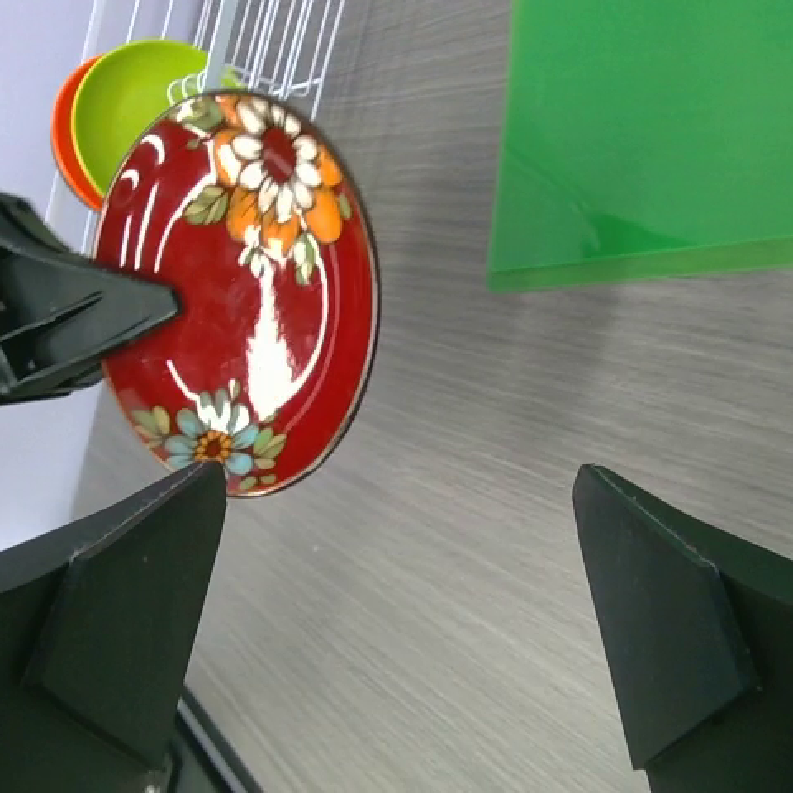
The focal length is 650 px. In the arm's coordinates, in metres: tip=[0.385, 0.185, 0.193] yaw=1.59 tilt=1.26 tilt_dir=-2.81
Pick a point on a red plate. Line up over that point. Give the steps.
Red plate: pixel (235, 207)
Going straight down, the gripper lands at: (689, 516)
Error right in the picture ~ -0.105 m
Error up in the picture ~ 0.118 m
Picture right, in the arm's axes = (cos(yaw), sin(yaw)) = (cos(1.59), sin(1.59)) = (-0.019, 1.000)
Picture up, in the arm's axes = (-sin(yaw), cos(yaw)) = (-1.000, -0.019)
Move = error right * picture right + error up * picture up = -0.105 * (-0.019, 1.000) + 0.118 * (-1.000, -0.019) = (-0.116, -0.107) m
New position = tip + move = (0.385, 0.185) + (-0.116, -0.107) = (0.269, 0.078) m
Distance to move = sqrt((-0.116)**2 + (-0.107)**2) = 0.158 m
Already lined up (within 0.02 m)? 0.158 >= 0.02, so no
